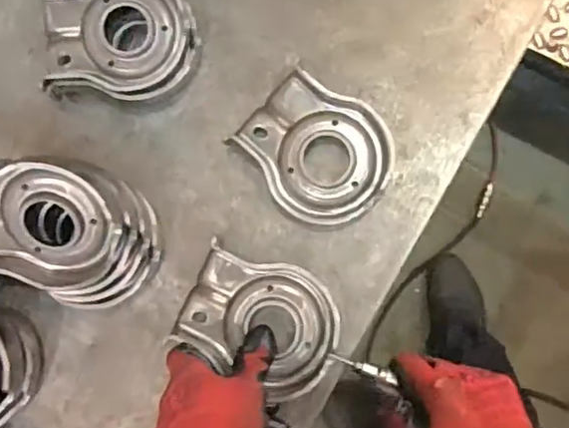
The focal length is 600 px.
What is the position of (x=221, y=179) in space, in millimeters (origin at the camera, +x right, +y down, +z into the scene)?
(-52, -30, 506)

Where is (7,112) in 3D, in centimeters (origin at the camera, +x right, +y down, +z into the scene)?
(-24.2, -9.0, 53.7)

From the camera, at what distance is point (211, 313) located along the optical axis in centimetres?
48.6

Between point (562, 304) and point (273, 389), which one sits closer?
point (273, 389)

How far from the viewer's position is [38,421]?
0.505 meters

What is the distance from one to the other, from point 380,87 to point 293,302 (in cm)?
19.0

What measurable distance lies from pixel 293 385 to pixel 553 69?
72.7cm

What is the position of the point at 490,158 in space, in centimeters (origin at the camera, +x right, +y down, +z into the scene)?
(42.8, -11.6, 120.8)

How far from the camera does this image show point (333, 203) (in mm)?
476

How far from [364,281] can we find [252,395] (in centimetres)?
12.9

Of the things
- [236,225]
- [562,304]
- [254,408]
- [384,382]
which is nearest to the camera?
[254,408]

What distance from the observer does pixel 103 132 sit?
52.5cm

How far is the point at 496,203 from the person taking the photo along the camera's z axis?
1.151 m

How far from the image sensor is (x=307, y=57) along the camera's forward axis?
0.495 metres

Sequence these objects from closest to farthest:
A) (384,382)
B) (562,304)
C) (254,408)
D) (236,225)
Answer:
1. (254,408)
2. (384,382)
3. (236,225)
4. (562,304)

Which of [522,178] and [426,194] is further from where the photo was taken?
[522,178]

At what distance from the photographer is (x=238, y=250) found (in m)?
0.497

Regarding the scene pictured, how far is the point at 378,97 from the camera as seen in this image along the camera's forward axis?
1.603 ft

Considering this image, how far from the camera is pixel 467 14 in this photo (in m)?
0.487

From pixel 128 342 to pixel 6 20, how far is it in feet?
1.017

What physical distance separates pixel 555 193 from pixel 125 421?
99.3cm
